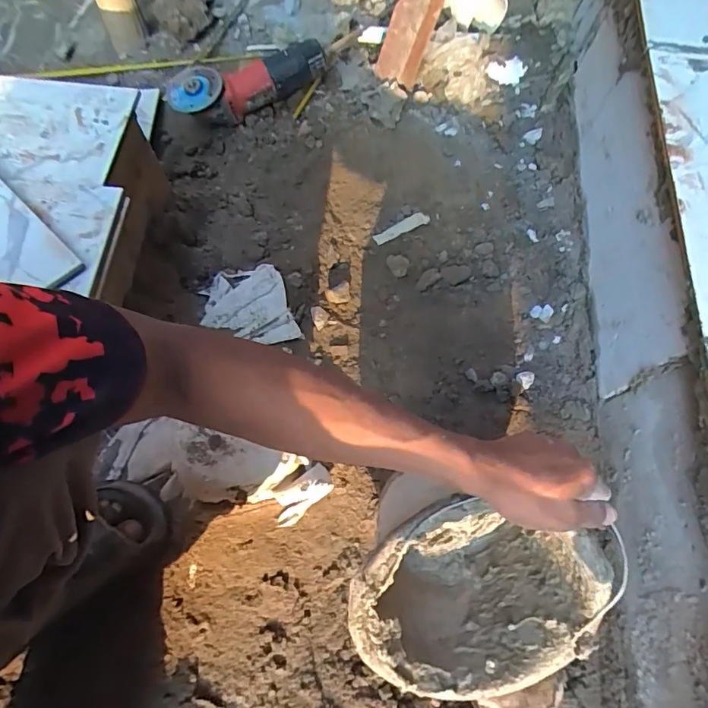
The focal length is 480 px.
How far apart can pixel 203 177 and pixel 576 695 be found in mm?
872

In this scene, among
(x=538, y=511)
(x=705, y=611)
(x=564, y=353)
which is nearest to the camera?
(x=538, y=511)

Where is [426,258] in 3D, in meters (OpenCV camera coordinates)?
(0.114, -0.150, 0.747)

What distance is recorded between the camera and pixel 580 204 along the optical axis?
763 mm

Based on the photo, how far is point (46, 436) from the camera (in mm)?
237

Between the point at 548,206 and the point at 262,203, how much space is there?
0.47 m

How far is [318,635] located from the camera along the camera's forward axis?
55.1 centimetres

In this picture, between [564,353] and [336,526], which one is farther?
[564,353]

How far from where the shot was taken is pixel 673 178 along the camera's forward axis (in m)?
0.50

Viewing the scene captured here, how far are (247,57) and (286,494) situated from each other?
29.90 inches

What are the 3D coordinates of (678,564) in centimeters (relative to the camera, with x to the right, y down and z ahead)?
(30.6, 19.8, 44.9)

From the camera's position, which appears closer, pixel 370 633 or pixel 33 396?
pixel 33 396

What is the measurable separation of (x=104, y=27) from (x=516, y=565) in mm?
1095

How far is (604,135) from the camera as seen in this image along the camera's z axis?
2.364 feet

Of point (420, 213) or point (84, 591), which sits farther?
point (420, 213)

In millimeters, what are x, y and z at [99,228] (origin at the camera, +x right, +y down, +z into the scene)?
(-262, -129, 490)

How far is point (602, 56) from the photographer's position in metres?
0.76

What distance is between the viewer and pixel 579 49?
2.743 feet

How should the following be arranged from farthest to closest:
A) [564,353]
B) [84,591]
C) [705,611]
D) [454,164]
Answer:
[454,164] > [564,353] > [84,591] > [705,611]

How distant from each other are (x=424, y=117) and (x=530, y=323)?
45.3 cm

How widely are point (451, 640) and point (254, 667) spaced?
22.3cm

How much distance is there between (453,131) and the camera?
0.89 metres

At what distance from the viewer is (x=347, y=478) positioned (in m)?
0.60
